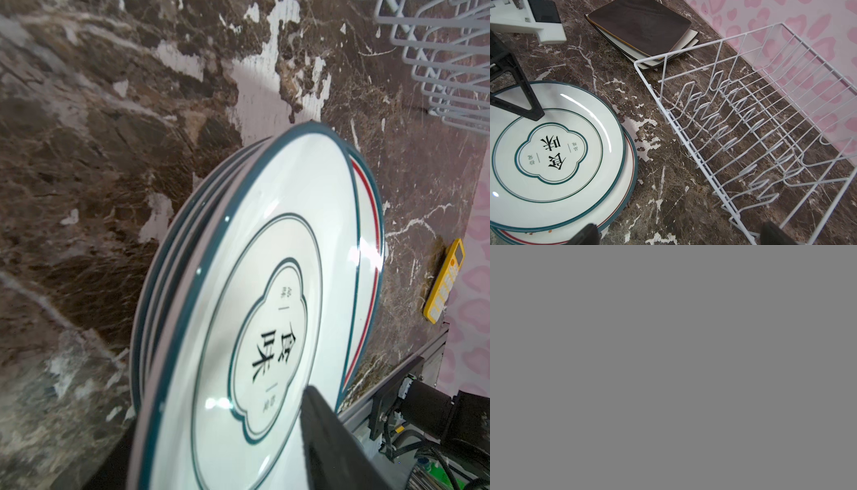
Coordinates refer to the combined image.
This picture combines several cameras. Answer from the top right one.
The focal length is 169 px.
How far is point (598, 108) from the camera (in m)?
0.28
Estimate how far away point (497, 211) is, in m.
0.20
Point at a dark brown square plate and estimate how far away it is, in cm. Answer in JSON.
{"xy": [640, 18], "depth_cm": 44.1}
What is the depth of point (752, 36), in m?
0.53
